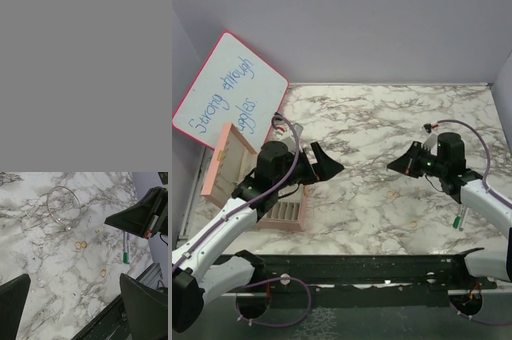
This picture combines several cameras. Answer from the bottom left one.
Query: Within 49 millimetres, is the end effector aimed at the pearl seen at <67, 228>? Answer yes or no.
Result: no
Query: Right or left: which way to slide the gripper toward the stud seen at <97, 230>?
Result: right
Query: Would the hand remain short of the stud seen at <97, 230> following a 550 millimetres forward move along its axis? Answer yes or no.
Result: no
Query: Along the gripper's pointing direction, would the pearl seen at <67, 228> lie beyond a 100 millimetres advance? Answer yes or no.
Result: yes
